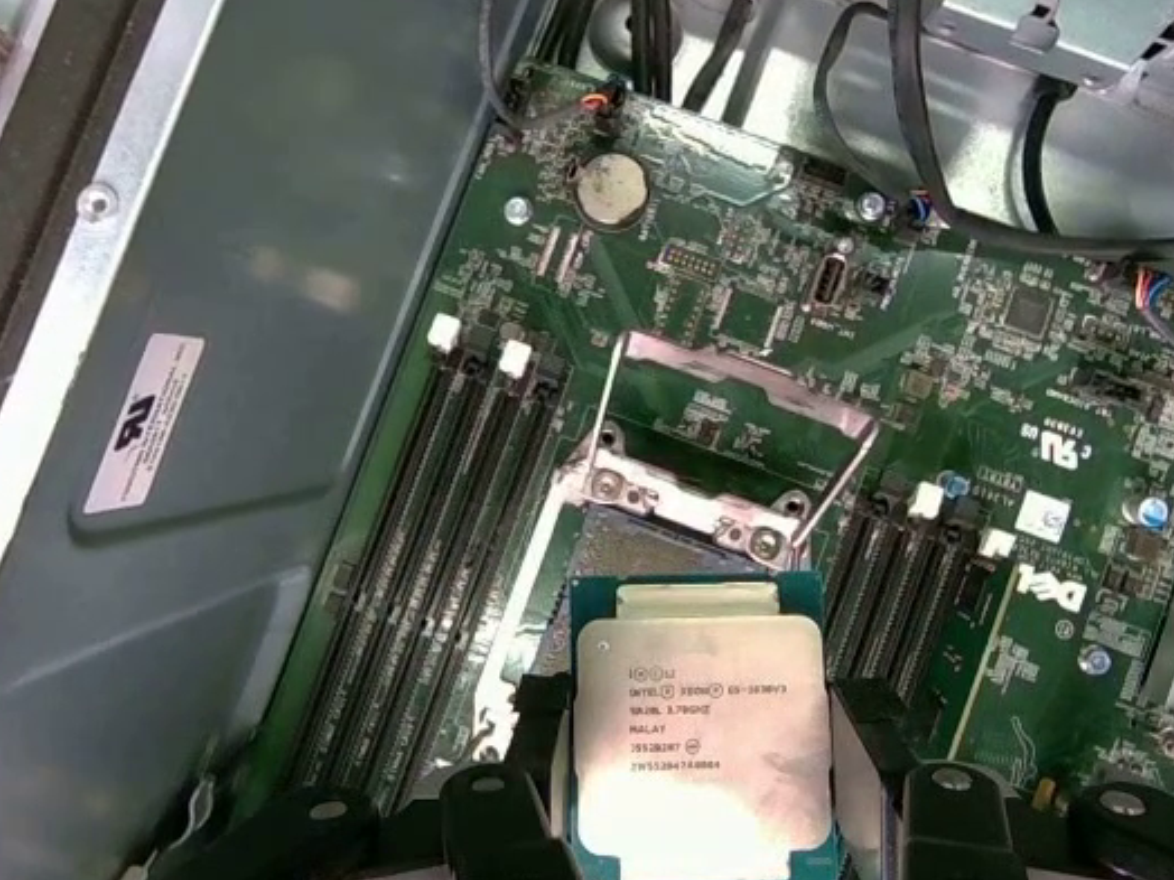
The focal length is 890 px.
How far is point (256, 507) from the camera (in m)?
0.200
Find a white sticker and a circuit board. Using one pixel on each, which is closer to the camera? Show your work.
White sticker: at (137, 446), depth ~ 14.2 cm
Circuit board: at (1018, 390), depth ~ 24.9 cm
Depths: 14.2 < 24.9
Closer to the camera: white sticker
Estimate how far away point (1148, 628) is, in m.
0.245
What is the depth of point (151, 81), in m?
0.106
